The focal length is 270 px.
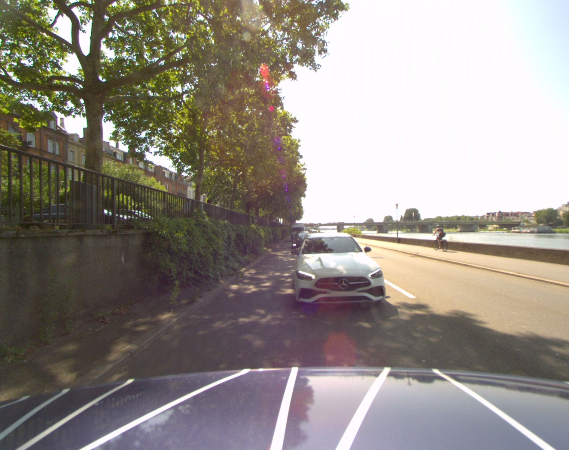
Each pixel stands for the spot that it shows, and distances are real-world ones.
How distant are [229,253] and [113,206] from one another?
615 cm

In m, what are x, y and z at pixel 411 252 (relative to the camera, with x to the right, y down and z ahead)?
(8.39, 1.80, 17.67)

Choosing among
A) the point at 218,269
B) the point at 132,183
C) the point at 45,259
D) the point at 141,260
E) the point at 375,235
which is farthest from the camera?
the point at 132,183

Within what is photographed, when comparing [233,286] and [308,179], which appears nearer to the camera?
[233,286]

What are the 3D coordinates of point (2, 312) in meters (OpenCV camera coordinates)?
(-3.17, 0.99, 3.20)

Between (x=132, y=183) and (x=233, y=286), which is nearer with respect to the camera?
(x=233, y=286)

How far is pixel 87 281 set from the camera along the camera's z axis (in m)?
4.44

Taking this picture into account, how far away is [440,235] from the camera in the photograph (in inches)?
663

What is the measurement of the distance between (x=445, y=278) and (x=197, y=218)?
8.50m

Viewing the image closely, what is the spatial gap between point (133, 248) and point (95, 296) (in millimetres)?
1307

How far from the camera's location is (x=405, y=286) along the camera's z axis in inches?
295

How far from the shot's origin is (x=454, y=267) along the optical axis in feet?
37.4

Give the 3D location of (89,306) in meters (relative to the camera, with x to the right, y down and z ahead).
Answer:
(-3.08, 1.29, 4.43)

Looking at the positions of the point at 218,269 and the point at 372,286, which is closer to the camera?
the point at 372,286

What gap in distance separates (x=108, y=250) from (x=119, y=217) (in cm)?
85

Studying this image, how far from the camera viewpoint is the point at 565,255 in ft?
32.0

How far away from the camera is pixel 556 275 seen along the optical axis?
8.36m

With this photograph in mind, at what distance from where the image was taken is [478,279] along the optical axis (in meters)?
8.49

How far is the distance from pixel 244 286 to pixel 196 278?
1519 millimetres

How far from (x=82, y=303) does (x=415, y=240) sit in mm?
23447

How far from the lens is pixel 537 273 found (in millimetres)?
8932

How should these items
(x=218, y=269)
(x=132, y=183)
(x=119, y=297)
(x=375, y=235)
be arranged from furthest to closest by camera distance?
1. (x=132, y=183)
2. (x=375, y=235)
3. (x=218, y=269)
4. (x=119, y=297)

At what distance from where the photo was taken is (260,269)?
12.0 m
